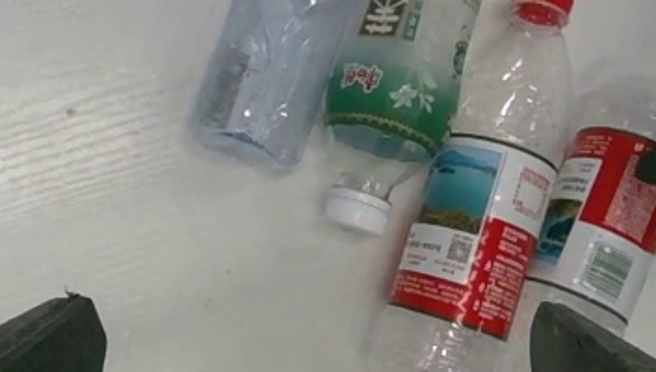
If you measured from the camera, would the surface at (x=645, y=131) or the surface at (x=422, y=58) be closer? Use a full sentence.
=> Of the surface at (x=422, y=58) and the surface at (x=645, y=131), the one nearer the lens is the surface at (x=422, y=58).
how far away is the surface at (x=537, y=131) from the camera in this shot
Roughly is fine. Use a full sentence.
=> From where the picture was taken, the surface at (x=537, y=131) is about 40 centimetres away.
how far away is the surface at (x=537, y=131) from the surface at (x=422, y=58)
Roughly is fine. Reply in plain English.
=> Straight-line distance, the surface at (x=422, y=58) to the surface at (x=537, y=131): 7 centimetres.
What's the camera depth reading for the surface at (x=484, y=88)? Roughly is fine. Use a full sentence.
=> From the viewpoint of this photo, the surface at (x=484, y=88) is 41 centimetres away.
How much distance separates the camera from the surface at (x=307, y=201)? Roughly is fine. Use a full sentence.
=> From the lens, the surface at (x=307, y=201) is about 42 centimetres away.
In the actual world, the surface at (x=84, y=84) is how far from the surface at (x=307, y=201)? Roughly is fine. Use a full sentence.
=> The actual distance between the surface at (x=84, y=84) and the surface at (x=307, y=201) is close to 12 centimetres.
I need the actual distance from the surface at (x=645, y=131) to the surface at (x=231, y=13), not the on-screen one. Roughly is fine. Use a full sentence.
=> The Euclidean distance from the surface at (x=645, y=131) to the surface at (x=231, y=13) measures 23 centimetres.
